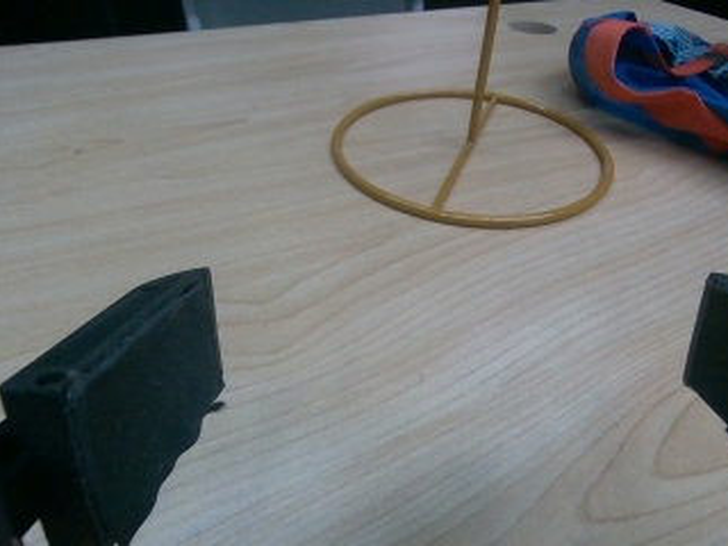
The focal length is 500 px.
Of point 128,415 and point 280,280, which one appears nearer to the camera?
point 128,415

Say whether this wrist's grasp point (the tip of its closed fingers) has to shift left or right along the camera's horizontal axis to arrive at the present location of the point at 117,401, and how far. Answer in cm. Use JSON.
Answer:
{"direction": "left", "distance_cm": 5.0}

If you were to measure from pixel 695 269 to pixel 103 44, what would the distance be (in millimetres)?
459

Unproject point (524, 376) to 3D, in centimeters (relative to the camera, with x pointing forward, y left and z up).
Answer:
(16.4, -5.5, -3.5)

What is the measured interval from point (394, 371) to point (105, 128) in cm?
24.6

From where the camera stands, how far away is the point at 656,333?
0.583ft

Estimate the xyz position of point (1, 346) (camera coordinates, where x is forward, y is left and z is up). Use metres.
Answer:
(0.179, 0.123, -0.025)

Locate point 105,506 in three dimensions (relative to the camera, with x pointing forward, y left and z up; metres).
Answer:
(0.063, 0.031, -0.028)

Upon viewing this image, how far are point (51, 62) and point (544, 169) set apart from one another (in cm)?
37.0

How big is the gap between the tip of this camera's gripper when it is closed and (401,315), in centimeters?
7.6

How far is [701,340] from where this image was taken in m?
0.084

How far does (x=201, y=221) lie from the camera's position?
0.234 m

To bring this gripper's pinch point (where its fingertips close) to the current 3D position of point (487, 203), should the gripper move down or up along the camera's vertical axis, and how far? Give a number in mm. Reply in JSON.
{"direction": "up", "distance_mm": 42}

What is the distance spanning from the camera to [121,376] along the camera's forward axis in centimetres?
6.5

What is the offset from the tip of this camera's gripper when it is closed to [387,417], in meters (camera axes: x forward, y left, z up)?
(0.041, 0.012, -0.037)

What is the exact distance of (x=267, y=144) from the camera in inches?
11.48

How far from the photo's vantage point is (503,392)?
0.523ft

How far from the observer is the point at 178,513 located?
134 millimetres

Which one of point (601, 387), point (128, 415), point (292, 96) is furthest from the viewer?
point (292, 96)

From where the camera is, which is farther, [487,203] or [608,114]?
[608,114]

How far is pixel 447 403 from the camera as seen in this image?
0.157 meters

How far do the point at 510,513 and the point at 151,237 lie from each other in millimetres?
181

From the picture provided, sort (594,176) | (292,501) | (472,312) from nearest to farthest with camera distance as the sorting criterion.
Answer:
(292,501)
(472,312)
(594,176)

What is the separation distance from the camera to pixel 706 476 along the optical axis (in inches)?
5.32

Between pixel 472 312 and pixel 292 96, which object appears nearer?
pixel 472 312

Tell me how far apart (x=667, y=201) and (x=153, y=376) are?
26.4cm

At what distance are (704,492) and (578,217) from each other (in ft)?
0.453
